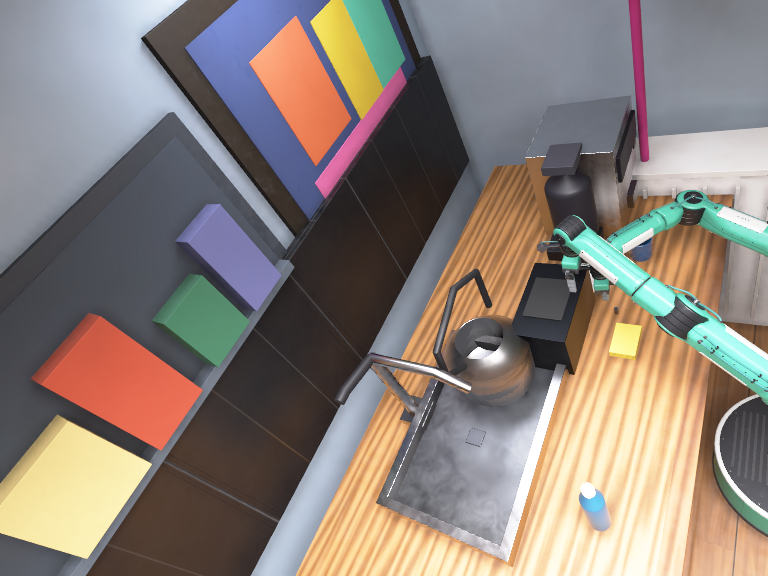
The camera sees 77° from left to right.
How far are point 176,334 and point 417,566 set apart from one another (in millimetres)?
1067

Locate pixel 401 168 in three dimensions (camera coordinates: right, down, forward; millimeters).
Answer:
(82, -561, 2254)

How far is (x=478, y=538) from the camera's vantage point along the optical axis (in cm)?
148.5

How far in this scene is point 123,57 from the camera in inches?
50.92

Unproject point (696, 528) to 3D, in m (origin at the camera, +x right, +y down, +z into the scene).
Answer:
(1.334, 1.027, 2.051)

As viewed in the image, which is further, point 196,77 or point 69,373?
point 196,77

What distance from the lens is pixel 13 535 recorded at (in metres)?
1.106

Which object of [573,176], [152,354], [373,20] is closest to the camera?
[152,354]

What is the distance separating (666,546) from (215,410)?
138.3 centimetres

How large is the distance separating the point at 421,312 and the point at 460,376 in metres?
0.957

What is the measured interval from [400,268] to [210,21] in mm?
1277

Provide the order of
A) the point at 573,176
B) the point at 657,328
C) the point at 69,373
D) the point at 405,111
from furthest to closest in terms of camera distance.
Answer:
1. the point at 405,111
2. the point at 573,176
3. the point at 657,328
4. the point at 69,373

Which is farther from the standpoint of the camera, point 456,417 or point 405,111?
point 405,111

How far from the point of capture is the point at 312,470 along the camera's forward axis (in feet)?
6.748

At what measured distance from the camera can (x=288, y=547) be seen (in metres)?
1.983

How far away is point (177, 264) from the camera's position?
1.439 m

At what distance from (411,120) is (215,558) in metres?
1.958

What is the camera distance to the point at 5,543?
1.153 metres

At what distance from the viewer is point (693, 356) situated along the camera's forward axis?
162.1cm

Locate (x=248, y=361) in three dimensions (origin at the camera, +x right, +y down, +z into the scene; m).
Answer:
(-0.463, 0.251, 1.640)

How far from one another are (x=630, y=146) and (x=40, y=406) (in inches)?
85.06

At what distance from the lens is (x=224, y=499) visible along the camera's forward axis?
1.613 metres

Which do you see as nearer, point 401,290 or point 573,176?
point 573,176
